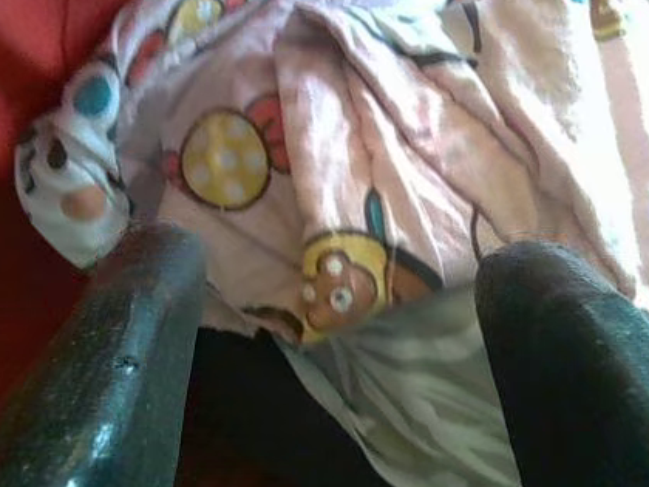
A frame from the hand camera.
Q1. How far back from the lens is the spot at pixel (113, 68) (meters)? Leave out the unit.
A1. 0.392

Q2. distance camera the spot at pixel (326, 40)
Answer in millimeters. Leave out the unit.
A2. 424

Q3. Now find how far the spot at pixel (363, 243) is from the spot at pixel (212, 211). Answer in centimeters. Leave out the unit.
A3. 10.4

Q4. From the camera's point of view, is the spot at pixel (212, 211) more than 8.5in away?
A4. Yep.

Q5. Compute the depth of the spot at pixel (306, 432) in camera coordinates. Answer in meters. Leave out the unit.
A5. 0.567

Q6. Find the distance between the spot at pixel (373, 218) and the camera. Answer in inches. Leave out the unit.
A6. 14.8

